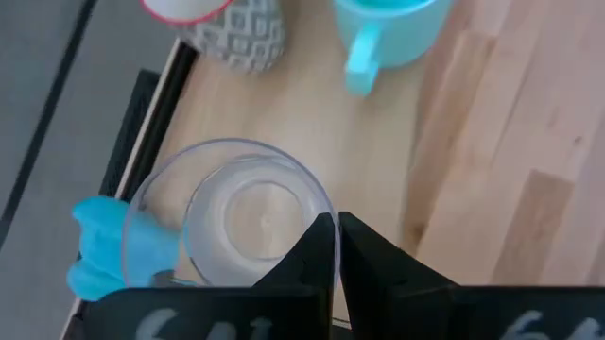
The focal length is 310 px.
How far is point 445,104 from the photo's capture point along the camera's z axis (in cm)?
38.9

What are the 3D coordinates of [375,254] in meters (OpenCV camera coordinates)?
(0.017, 0.019, 0.072)

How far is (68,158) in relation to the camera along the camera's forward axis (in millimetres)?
1513

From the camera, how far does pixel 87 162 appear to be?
1.485 m

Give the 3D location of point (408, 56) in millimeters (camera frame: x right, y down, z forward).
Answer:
(80, -91, 237)

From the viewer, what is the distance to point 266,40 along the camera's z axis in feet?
0.771

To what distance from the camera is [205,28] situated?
7.44 inches

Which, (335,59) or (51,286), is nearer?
(335,59)

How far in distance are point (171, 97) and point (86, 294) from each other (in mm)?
316

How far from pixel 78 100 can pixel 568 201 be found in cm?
190.8

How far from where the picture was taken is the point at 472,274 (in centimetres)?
36.5

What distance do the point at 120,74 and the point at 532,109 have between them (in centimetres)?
167.6

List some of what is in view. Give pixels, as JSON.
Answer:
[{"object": "clear glass", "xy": [248, 219]}]

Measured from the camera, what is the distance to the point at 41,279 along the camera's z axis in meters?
1.495

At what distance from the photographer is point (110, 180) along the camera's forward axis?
2.655ft

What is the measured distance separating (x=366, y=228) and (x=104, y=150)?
1702mm

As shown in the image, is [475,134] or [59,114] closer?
[475,134]

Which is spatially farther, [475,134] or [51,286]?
[51,286]
